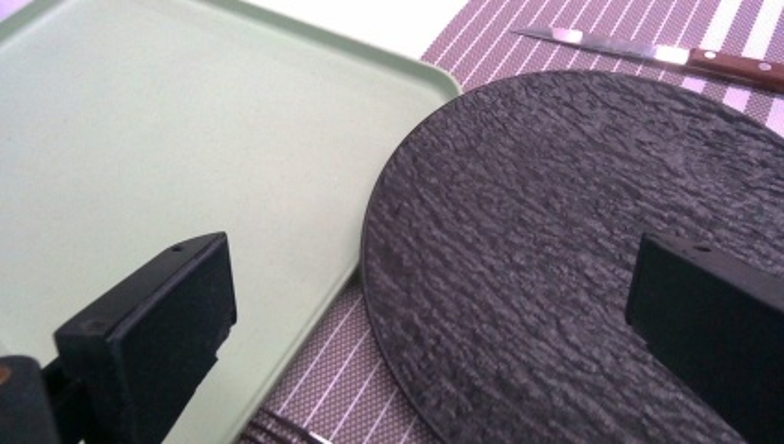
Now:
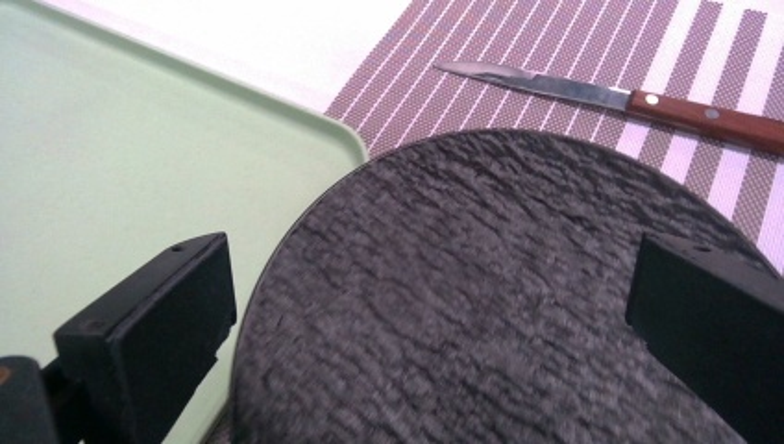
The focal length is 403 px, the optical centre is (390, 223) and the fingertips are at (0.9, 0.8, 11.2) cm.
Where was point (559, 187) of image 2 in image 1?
[632, 118]
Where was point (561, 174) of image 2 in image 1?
[634, 108]
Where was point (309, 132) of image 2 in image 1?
[404, 76]
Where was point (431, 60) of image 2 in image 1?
[508, 25]
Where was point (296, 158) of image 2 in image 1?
[394, 96]
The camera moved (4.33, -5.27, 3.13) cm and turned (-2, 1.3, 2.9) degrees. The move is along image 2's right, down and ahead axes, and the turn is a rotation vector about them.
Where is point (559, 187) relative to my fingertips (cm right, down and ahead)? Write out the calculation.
In image 1: (632, 118)
Lens distortion: small
With the camera's turn undone = (632, 118) rotated by (2, -1.3, -2.9) degrees = (616, 92)
Shift in y = 92 - 187 = -95 px
Pixels from centre = 92 - 223 = -131 px
Depth = (focal length * move down - pixels from centre * move ahead) / shift = (403 * (-5.27) - (-131) * 3.13) / (-95) = (-2123.81 - (-410.03)) / (-95) = -1713.78 / (-95) = 18.0 cm
Right of the camera = (x - centre x) * depth / focal length = (559 - 390) * 18.0 / 403 = 7.5 cm
Down from the camera = (y - centre y) * depth / focal length = (187 - 223) * 18.0 / 403 = -1.6 cm
From the fingertips = (right, down, depth) - fingertips = (7.5, -1.6, 18.0) - (0.9, 0.8, 11.2) = (6.6, -2.4, 6.8) cm
Would the fingertips close on that exact spot? no
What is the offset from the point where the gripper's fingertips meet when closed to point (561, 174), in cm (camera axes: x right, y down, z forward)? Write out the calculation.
In image 1: (634, 108)
Lens distortion: small
With the camera's turn undone = (634, 108) rotated by (2, -1.3, -2.9) degrees = (618, 82)
Shift in y = 82 - 174 = -92 px
Pixels from centre = 82 - 223 = -141 px
Depth = (focal length * move down - pixels from centre * move ahead) / shift = (403 * (-5.27) - (-141) * 3.13) / (-92) = (-2123.81 - (-441.33)) / (-92) = -1682.48 / (-92) = 18.3 cm
Right of the camera = (x - centre x) * depth / focal length = (561 - 390) * 18.3 / 403 = 7.8 cm
Down from the camera = (y - centre y) * depth / focal length = (174 - 223) * 18.3 / 403 = -2.2 cm
From the fingertips = (right, down, depth) - fingertips = (7.8, -2.2, 18.3) - (0.9, 0.8, 11.2) = (6.9, -3.0, 7.1) cm
Would the fingertips close on that exact spot? no
